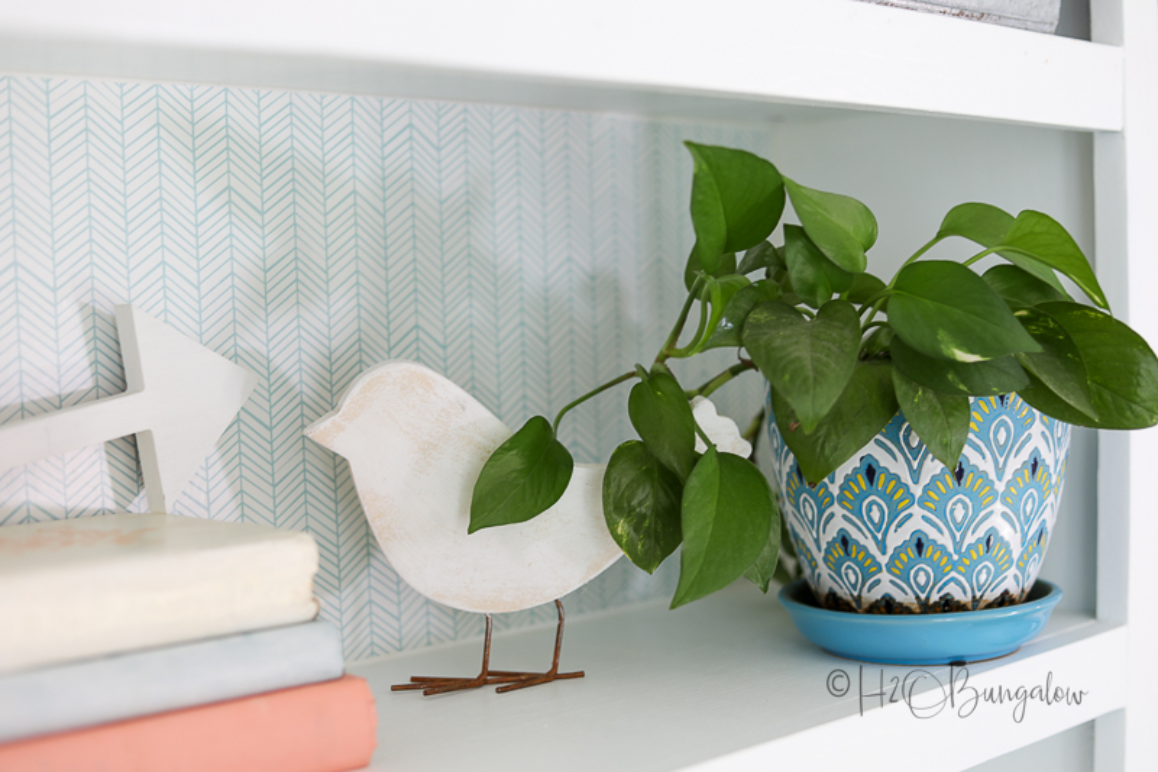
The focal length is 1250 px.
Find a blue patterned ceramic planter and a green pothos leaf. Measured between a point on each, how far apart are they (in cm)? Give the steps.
Blue patterned ceramic planter: pixel (928, 513), depth ≈ 63.6 cm
Green pothos leaf: pixel (721, 523), depth ≈ 56.8 cm
Difference across the image ≈ 11.3 cm
Depth difference = 63.6 − 56.8 = 6.8 cm
Straight-line distance = √(difference across the image² + depth difference²) = √(11.3² + 6.8²) = 13.2 cm
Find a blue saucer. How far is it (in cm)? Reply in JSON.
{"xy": [919, 629], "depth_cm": 64.3}
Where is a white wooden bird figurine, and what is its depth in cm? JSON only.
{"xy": [432, 504], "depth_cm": 61.1}
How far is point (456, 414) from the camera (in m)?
0.616
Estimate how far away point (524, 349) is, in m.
0.759
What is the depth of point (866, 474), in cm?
64.2
